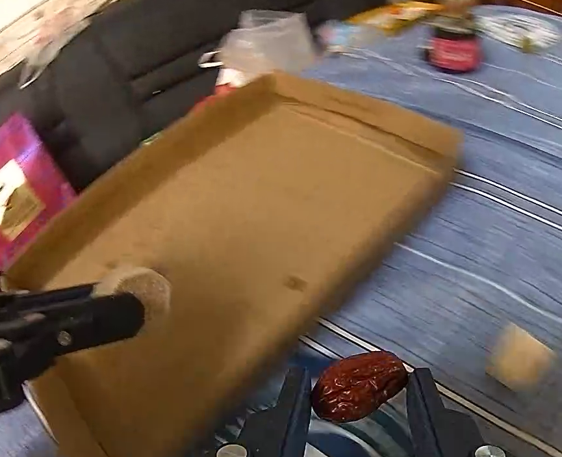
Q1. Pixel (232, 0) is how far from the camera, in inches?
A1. About 39.5 inches.

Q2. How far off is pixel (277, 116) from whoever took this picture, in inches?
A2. It's roughly 14.5 inches from the lens.

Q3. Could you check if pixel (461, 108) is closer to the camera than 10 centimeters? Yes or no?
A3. no

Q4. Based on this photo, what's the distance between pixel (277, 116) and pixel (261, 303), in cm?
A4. It's about 20.5 centimeters.

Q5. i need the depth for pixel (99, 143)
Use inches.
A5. 38.4 inches or so.

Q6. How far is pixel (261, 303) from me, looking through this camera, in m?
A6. 0.229 meters.

